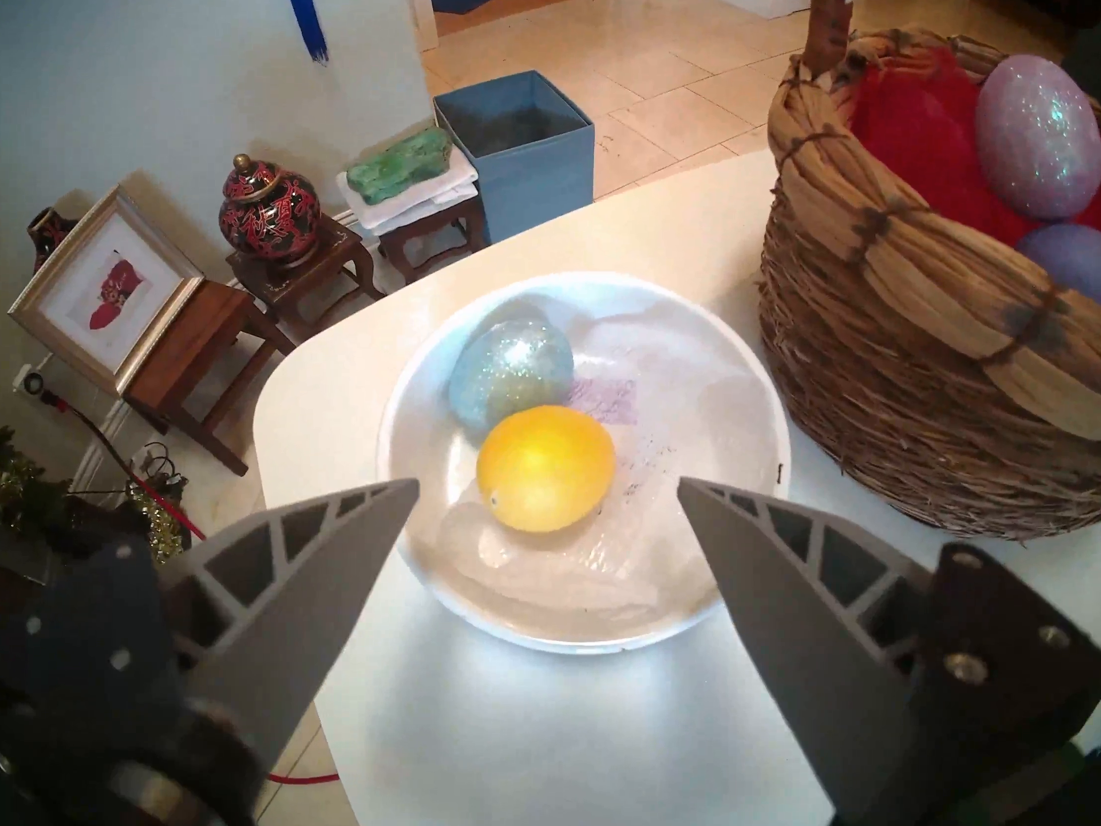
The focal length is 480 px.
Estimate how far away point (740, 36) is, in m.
2.23
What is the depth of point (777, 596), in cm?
7.7
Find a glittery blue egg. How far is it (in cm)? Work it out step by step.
Location: (509, 368)
Edge pixels: (448, 397), (570, 347)
Size in the image = sqrt((570 - 448)^2 + (397 - 347)^2) = 132 px
Actual size: about 5.1 cm
Depth = focal length * actual size / size in the image = 480 * 5.1 / 132 = 18.5 cm
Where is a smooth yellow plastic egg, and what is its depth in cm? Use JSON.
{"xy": [544, 467], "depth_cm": 15.3}
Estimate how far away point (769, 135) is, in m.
0.16
